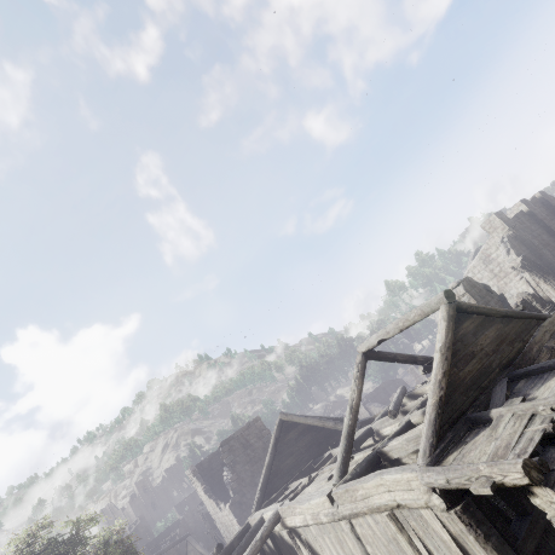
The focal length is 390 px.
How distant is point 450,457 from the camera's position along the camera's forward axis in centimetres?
874

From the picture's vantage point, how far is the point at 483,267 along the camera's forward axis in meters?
31.3

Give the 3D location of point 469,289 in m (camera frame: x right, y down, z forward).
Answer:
(8.74, 0.65, 18.29)

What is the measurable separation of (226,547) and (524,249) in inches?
1036

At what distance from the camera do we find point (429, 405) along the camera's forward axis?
32.3ft

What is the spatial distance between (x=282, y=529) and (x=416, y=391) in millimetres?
9324

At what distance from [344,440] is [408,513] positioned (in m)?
4.04

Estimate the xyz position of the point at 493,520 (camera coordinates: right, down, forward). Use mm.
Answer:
(4591, 5221, 8263)

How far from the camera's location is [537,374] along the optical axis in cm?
1047

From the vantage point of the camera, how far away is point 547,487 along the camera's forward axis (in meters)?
6.70

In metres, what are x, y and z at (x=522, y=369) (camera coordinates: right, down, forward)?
(6.67, 2.57, 10.87)

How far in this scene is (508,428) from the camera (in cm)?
844

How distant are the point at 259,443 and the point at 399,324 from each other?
2119 cm

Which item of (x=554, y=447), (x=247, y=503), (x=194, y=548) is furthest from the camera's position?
(x=194, y=548)

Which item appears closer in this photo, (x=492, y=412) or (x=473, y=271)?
(x=492, y=412)

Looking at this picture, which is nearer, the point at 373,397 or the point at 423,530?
the point at 423,530

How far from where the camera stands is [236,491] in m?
27.5

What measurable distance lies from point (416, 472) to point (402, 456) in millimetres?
4199

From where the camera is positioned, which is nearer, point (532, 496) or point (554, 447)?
point (532, 496)

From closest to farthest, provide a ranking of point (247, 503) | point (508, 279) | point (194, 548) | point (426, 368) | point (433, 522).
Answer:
point (433, 522) < point (426, 368) < point (247, 503) < point (508, 279) < point (194, 548)

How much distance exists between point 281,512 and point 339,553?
10.4 feet

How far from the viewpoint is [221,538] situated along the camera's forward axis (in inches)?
1634

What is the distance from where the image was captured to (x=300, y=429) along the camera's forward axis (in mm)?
22797
